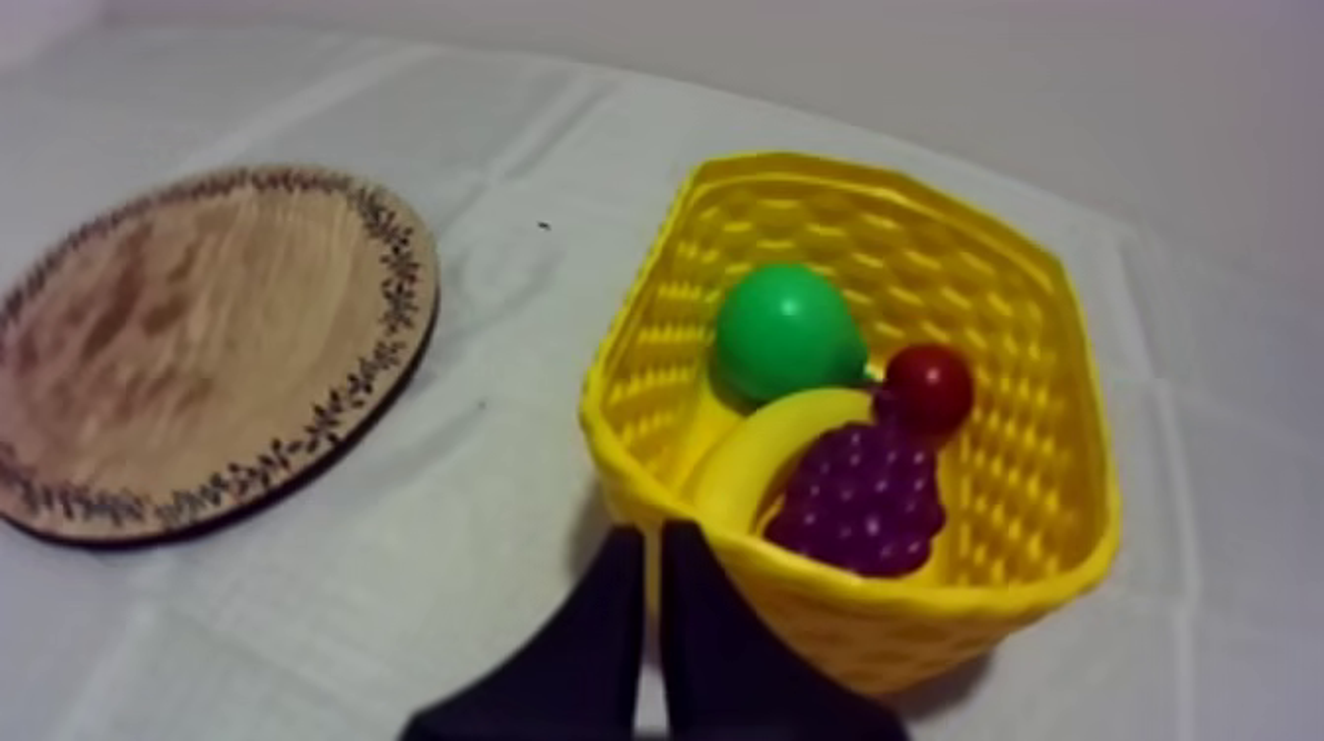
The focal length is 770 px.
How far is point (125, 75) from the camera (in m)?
0.590
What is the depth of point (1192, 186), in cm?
56.6
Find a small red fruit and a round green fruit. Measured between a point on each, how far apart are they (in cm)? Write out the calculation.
Small red fruit: pixel (928, 389), depth ≈ 35.2 cm
Round green fruit: pixel (787, 332), depth ≈ 34.3 cm
Offset across the image ≈ 7.5 cm
Depth offset = 35.2 − 34.3 = 0.9 cm
Distance = √(offset across the image² + depth offset²) = √(7.5² + 0.9²) = 7.6 cm
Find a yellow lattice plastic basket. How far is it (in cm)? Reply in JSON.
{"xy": [1023, 336], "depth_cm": 34.0}
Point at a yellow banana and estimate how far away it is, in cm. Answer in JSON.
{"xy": [759, 452], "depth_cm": 31.4}
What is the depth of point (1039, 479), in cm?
28.5
